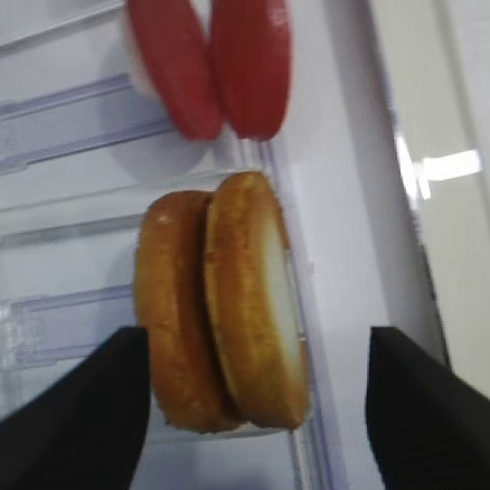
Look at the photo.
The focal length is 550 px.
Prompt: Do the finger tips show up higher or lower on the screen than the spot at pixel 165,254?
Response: The finger tips are lower in the frame.

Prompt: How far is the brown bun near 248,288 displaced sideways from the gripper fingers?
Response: For the brown bun near 248,288: 0.3 cm to the left.

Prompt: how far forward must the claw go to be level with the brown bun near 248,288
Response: 4.8 cm in the pointing direction.

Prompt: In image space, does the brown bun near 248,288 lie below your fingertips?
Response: No.

